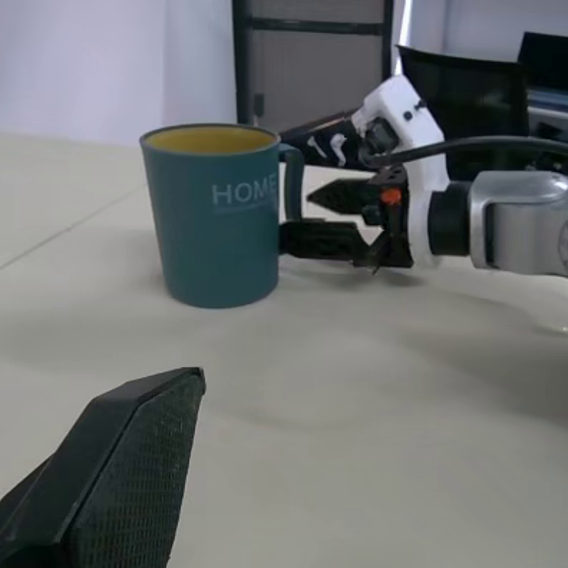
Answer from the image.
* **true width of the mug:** 2.9 inches
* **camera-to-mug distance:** 13.1 inches
